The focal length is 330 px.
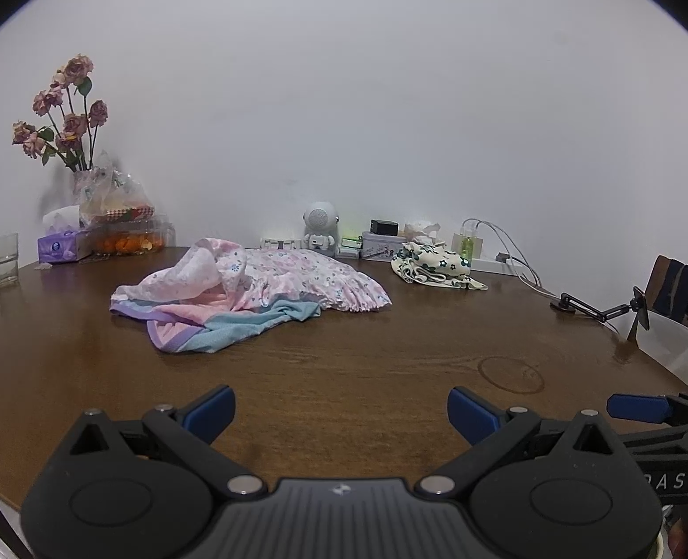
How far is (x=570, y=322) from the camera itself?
0.484m

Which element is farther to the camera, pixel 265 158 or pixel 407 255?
pixel 265 158

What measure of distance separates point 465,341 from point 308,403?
0.734 feet

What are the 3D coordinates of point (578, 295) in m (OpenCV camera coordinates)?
(0.772, 0.034, 0.886)

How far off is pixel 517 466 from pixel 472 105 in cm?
93.4

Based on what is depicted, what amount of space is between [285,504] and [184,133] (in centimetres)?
94.8

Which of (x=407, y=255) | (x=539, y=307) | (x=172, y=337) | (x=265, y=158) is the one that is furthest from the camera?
(x=265, y=158)

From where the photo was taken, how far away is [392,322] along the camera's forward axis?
0.417m

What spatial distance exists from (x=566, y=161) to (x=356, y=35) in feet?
2.324

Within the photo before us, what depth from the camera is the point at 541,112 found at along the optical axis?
760 mm

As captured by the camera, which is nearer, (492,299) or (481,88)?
(492,299)

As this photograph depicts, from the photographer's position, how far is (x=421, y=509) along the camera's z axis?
0.159 ft

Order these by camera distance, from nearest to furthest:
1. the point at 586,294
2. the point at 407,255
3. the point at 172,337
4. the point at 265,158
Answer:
the point at 172,337
the point at 407,255
the point at 265,158
the point at 586,294

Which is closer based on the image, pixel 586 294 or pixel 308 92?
pixel 308 92

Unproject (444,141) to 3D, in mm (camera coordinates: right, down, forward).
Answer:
(263, -369, 789)

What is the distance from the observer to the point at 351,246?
79.6 cm

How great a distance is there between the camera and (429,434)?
0.702 ft

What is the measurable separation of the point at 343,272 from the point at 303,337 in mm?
205

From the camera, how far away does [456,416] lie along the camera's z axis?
0.122 meters

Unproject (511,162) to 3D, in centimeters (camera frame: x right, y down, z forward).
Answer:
(46.6, -33.9, 79.8)

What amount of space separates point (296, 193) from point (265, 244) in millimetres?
152

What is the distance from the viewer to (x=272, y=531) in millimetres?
42

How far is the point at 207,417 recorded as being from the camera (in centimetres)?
10.5
